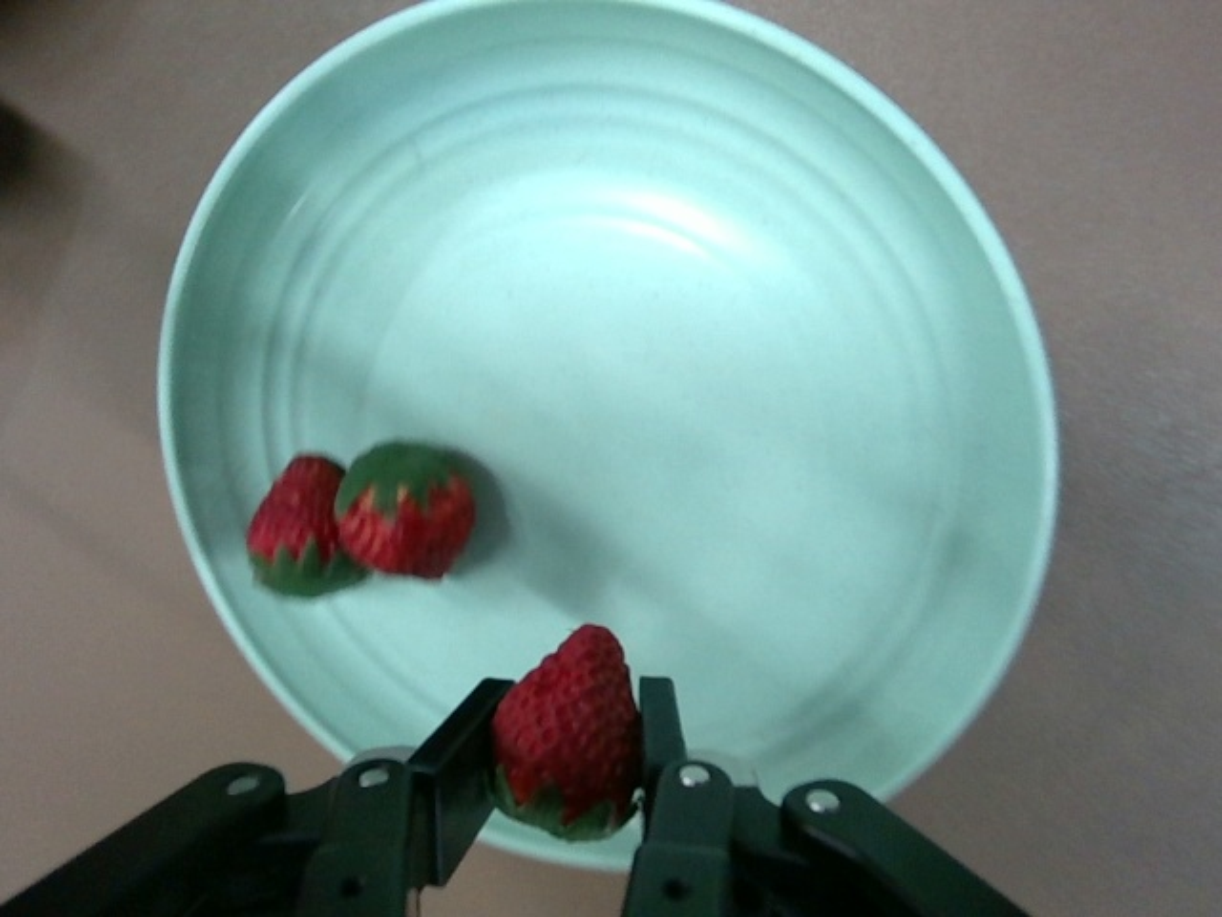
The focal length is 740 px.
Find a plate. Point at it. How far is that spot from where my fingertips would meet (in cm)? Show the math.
Where the fingertips would meet: pixel (570, 746), depth ≈ 16.4 cm
Plate: pixel (915, 285), depth ≈ 14.4 cm
Ahead = object depth - fingertip depth = 14.4 - 16.4 = -2.0 cm
Right of the fingertips ≈ 6.9 cm
Down from the fingertips ≈ -9.8 cm
Distance = √(ahead² + right² + down²) = √((-2.0)² + 6.9² + (-9.8)²) = 12.2 cm
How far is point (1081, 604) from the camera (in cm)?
16.9
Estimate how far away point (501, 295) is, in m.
0.173
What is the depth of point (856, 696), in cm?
17.3
